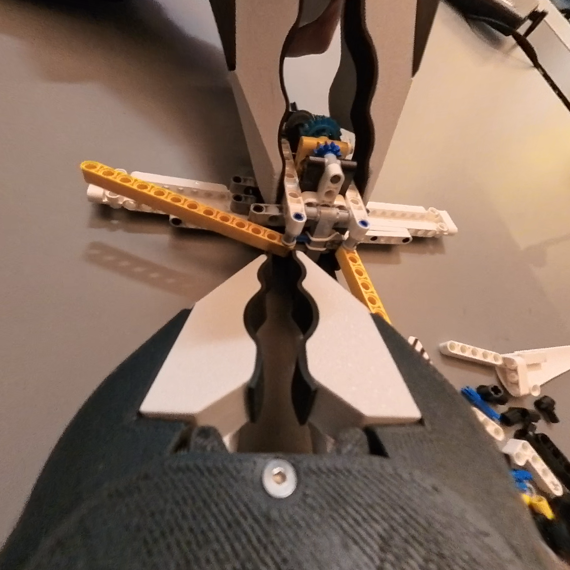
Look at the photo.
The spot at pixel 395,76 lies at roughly 12.9 cm from the camera.
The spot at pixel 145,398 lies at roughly 6.7 cm from the camera.
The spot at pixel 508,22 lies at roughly 34.6 cm from the camera.
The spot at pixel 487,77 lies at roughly 32.6 cm from the camera.
